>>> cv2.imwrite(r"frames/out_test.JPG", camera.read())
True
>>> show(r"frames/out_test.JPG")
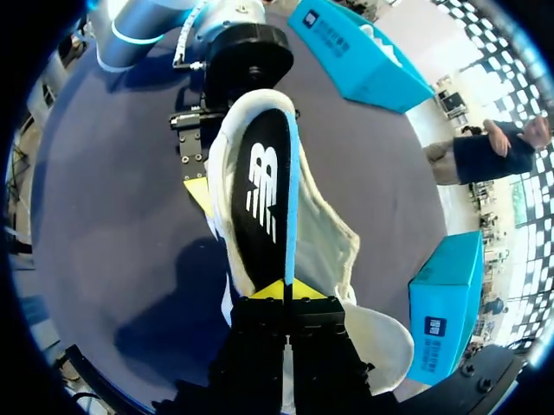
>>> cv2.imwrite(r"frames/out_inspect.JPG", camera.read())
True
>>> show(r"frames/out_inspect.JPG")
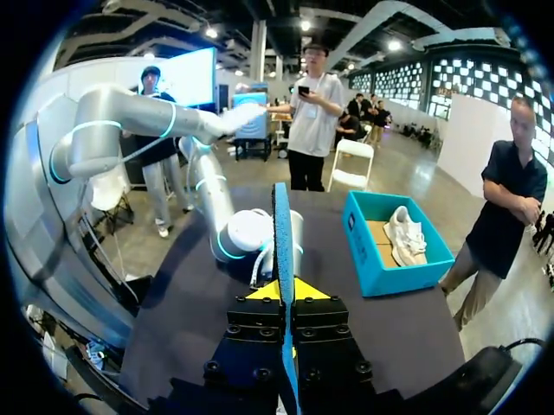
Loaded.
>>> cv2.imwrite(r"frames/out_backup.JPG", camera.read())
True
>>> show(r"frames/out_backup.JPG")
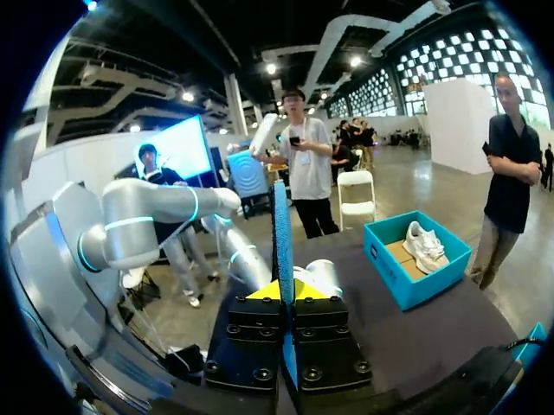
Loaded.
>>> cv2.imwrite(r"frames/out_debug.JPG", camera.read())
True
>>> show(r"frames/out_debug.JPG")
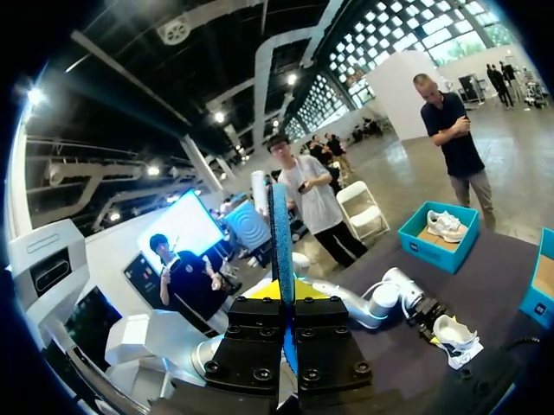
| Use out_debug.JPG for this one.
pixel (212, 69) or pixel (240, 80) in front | pixel (212, 69) |
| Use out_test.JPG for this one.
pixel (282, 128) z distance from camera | 9.0 cm |
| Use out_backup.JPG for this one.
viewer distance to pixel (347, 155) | 397.8 cm |
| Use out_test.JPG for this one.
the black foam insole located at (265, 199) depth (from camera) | 10.4 cm |
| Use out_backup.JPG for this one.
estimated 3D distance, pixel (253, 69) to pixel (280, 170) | 379.4 cm |
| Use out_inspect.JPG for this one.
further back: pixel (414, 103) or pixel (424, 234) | pixel (414, 103) |
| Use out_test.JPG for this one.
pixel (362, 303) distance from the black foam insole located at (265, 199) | 23.9 cm |
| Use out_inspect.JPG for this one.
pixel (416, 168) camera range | 396.5 cm |
